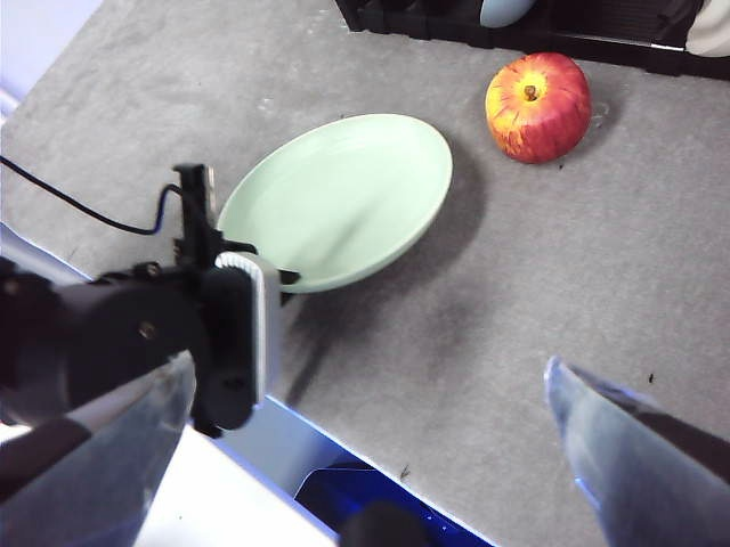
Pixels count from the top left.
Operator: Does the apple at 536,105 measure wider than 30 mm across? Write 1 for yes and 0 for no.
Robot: 1
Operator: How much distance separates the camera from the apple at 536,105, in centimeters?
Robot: Along the camera's viewing axis, the apple at 536,105 is 34.3 cm out.
